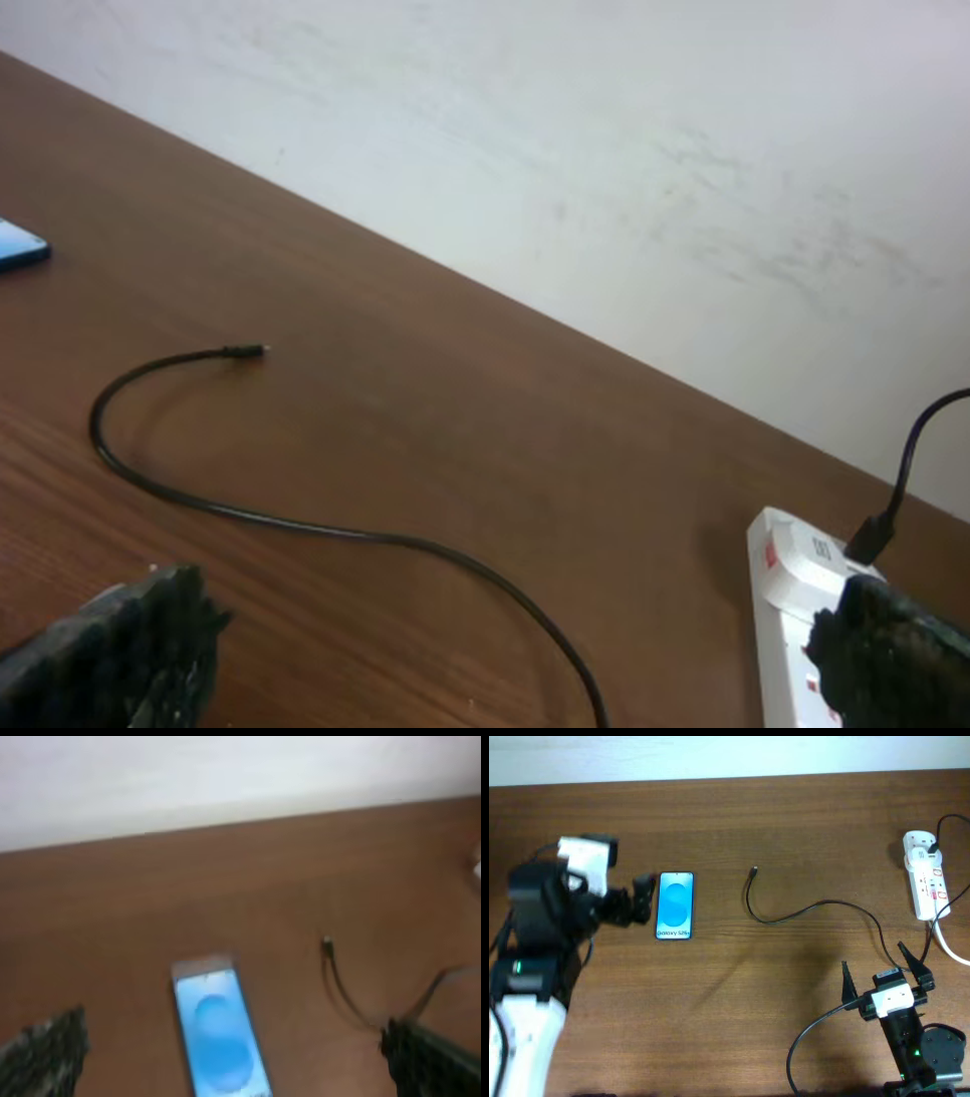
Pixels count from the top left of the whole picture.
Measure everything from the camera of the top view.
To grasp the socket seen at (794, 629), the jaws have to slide right.
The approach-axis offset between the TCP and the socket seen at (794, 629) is 19.2cm.
